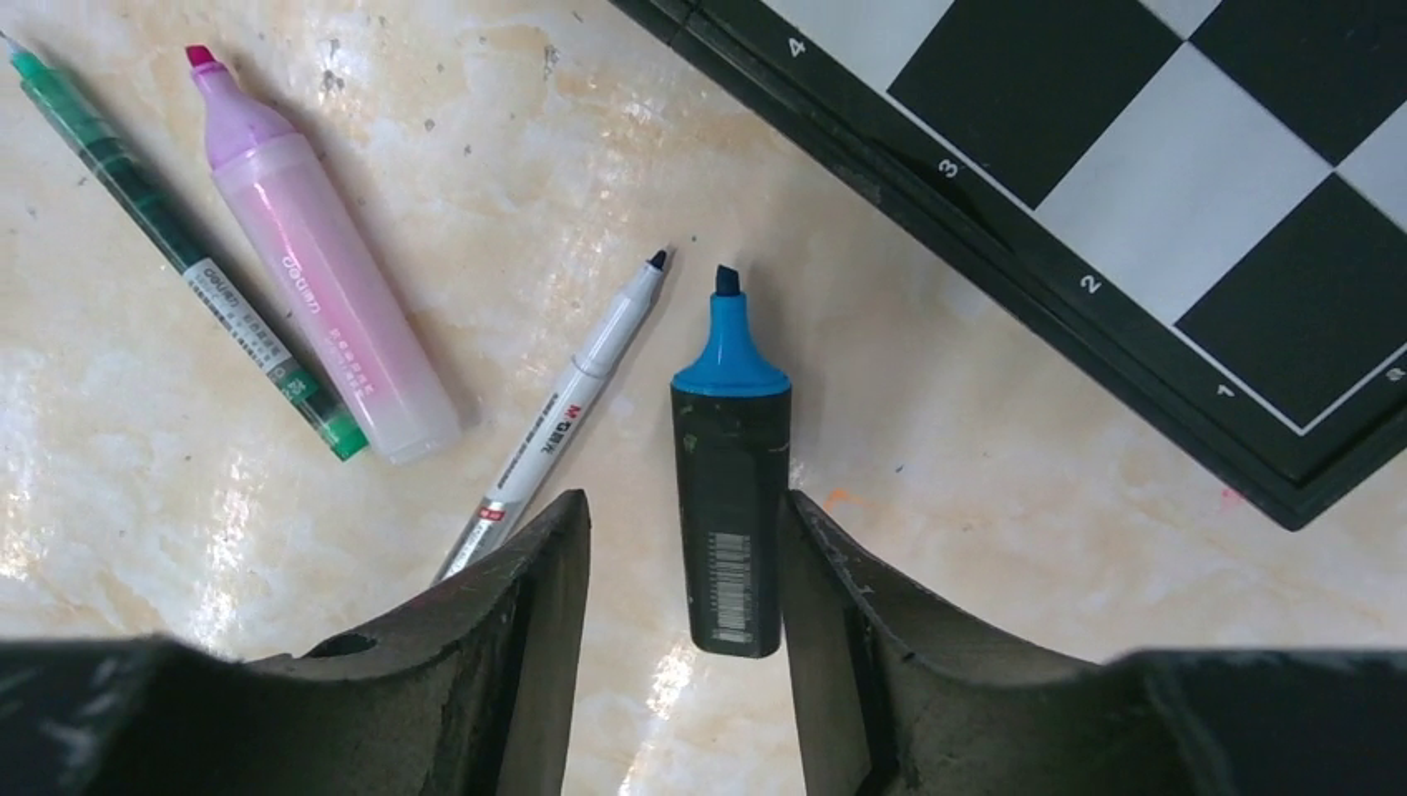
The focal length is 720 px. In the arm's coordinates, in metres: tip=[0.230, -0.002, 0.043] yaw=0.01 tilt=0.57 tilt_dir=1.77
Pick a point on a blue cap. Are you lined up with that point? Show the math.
Blue cap: pixel (730, 373)
Spot straight below the gripper: (696, 466)
Offset right in the picture ~ 0.008 m
Offset up in the picture ~ 0.023 m
Picture right, in the arm's axes = (cos(yaw), sin(yaw)) = (cos(0.01), sin(0.01)) = (1.000, 0.010)
Picture up, in the arm's axes = (-sin(yaw), cos(yaw)) = (-0.010, 1.000)
Move = offset right * picture right + offset up * picture up = 0.008 * (1.000, 0.010) + 0.023 * (-0.010, 1.000) = (0.008, 0.023) m
New position = tip + move = (0.230, -0.002) + (0.008, 0.023) = (0.238, 0.021) m
Length of the move = sqrt(0.008**2 + 0.023**2) = 0.024 m
Lined up (within 0.02 m)? 0.024 >= 0.02, so no
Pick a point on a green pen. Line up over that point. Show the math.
Green pen: pixel (50, 92)
Spot straight below the gripper: (696, 466)
Offset right in the picture ~ -0.150 m
Offset up in the picture ~ 0.082 m
Picture right, in the arm's axes = (cos(yaw), sin(yaw)) = (cos(0.01), sin(0.01)) = (1.000, 0.010)
Picture up, in the arm's axes = (-sin(yaw), cos(yaw)) = (-0.010, 1.000)
Move = offset right * picture right + offset up * picture up = -0.150 * (1.000, 0.010) + 0.082 * (-0.010, 1.000) = (-0.151, 0.081) m
New position = tip + move = (0.230, -0.002) + (-0.151, 0.081) = (0.079, 0.079) m
Length of the move = sqrt((-0.151)**2 + 0.081**2) = 0.171 m
Lined up before moving (within 0.02 m)? 0.171 >= 0.02, so no
